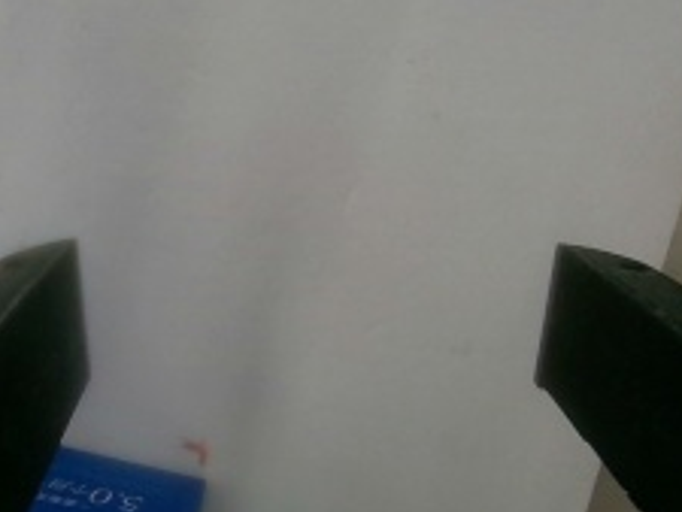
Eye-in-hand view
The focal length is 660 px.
> What's the length of the vector from the surface at (301, 328) to the white sheet at (289, 171)?
2 inches
> I want to know how far the surface at (231, 428) is from the surface at (538, 319).
5 inches
> Quick one: depth of the white sheet at (289, 171)?
9 inches
